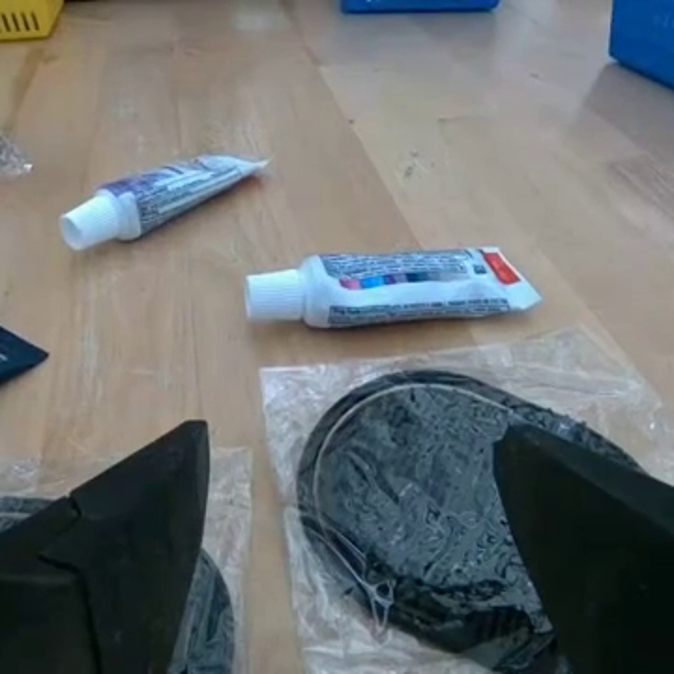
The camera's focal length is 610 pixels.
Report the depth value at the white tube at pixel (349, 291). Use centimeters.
20.4 cm.

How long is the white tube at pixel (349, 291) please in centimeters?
10.2 cm.

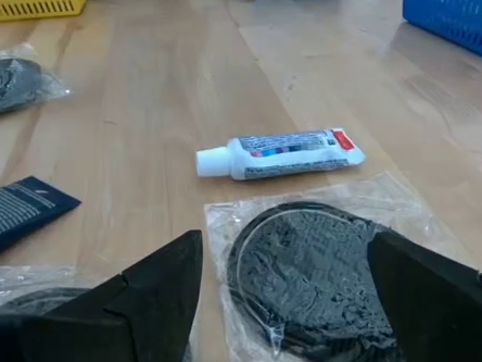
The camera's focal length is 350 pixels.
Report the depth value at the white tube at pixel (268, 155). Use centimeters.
20.7 cm.

